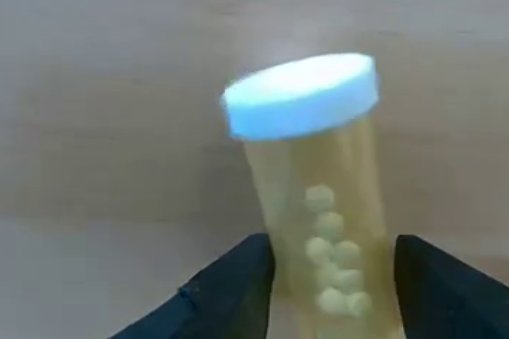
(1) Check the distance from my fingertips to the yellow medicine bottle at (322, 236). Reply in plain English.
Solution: The gap between the jaw tips and the yellow medicine bottle at (322, 236) is about 1.4 cm.
